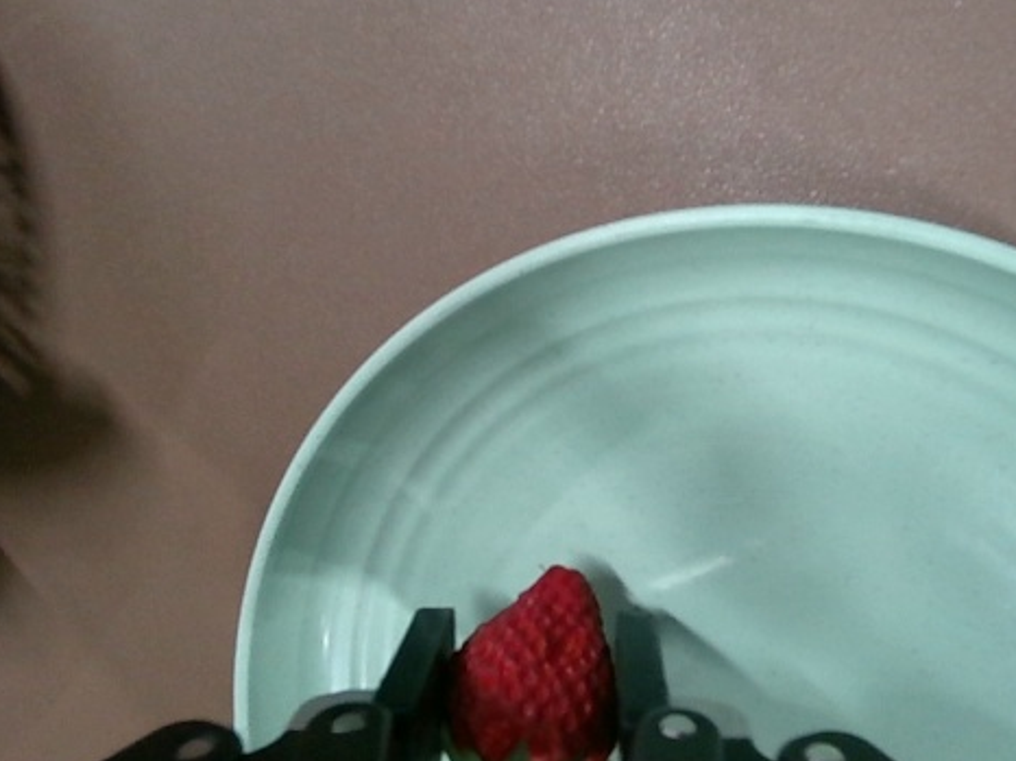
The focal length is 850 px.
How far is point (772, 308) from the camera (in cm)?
14.3
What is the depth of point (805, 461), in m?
0.148
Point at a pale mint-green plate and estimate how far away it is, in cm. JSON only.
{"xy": [940, 504], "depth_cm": 14.2}
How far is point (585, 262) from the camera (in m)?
0.141
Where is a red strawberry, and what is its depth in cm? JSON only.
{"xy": [533, 701], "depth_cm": 13.5}
